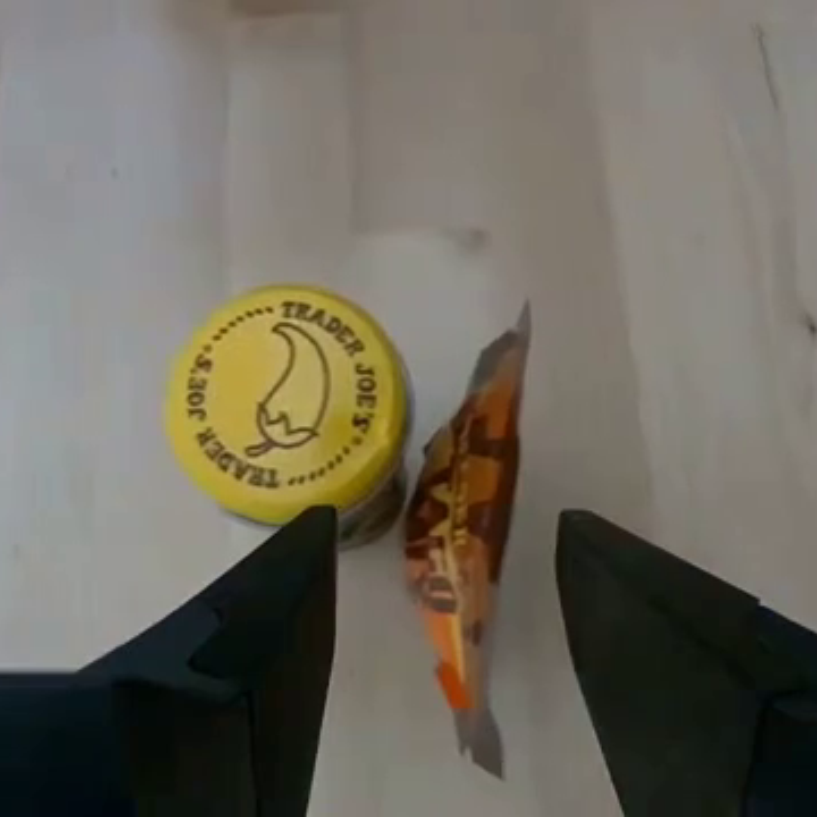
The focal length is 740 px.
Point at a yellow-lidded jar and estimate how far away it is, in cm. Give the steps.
Position in the image: (289, 405)
Edge pixels: (170, 377), (404, 434)
Size in the image = sqrt((404 - 170)^2 + (434 - 377)^2) = 241 px
Actual size: about 4.8 cm
Depth = focal length * actual size / size in the image = 740 * 4.8 / 241 = 14.7 cm
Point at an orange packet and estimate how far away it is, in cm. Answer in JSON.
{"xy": [459, 514], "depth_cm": 14.6}
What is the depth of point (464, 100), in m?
0.28
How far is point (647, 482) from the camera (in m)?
0.24
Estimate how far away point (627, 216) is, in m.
0.27
